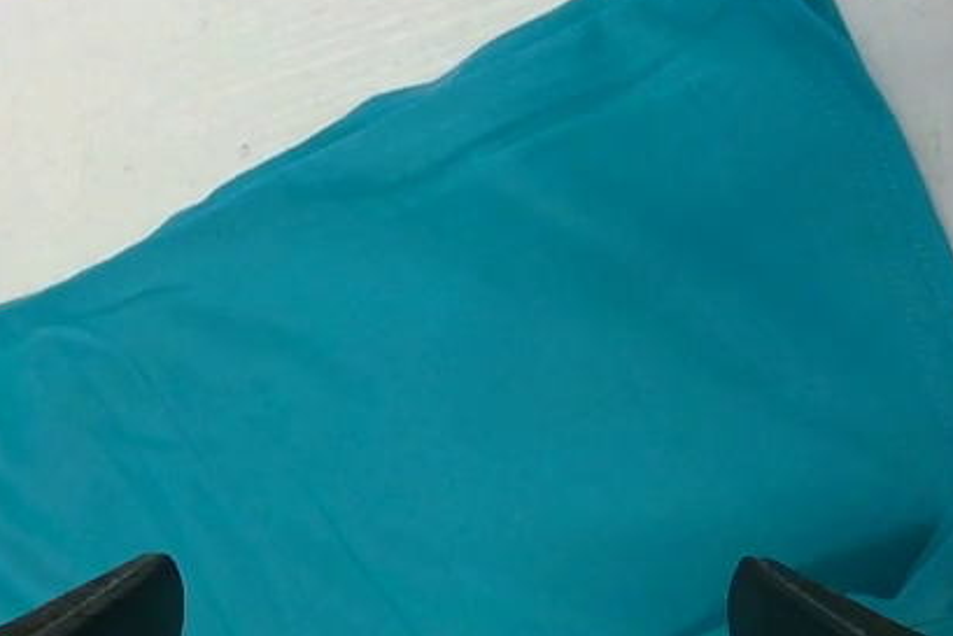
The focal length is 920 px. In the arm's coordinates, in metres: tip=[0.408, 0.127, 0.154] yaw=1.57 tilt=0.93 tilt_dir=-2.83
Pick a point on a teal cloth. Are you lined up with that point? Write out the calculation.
Teal cloth: at (602, 320)
Going straight down, the gripper lands at: (622, 509)
Error right in the image ≈ -0.007 m
Error up in the image ≈ 0.060 m
Image right, in the arm's axes = (cos(yaw), sin(yaw)) = (cos(1.57), sin(1.57)) = (0.001, 1.000)
Image up, in the arm's axes = (-sin(yaw), cos(yaw)) = (-1.000, 0.001)
Move = error right × image right + error up × image up = -0.007 × (0.001, 1.000) + 0.060 × (-1.000, 0.001) = (-0.060, -0.007) m
Goal = tip + move = (0.408, 0.127) + (-0.060, -0.007) = (0.348, 0.120) m
Length of the move = √((-0.060)² + (-0.007)²) = 0.060 m
Lined up (within 0.02 m)? 0.060 ≥ 0.02, so no
